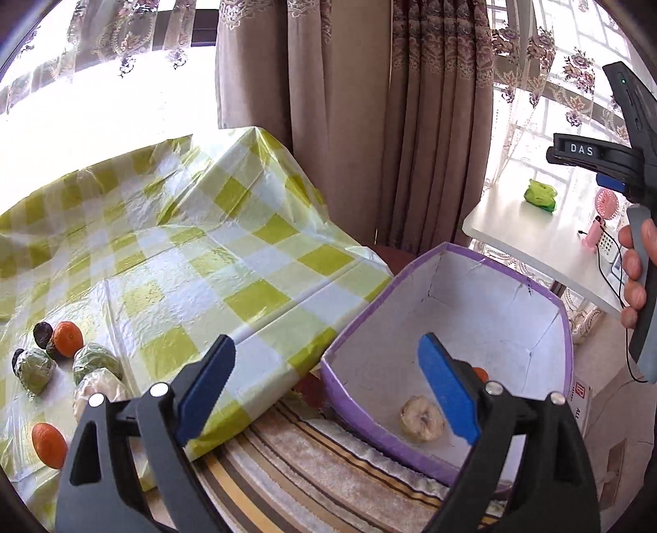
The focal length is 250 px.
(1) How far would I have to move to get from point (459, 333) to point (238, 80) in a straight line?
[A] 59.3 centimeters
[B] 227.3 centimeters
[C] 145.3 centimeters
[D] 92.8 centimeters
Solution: A
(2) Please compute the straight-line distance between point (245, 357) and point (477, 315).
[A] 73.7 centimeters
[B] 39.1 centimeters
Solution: B
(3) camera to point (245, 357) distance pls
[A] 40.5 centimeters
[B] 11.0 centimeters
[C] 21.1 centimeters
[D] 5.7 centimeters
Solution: C
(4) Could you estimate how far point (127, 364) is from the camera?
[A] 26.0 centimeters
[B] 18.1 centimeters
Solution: B
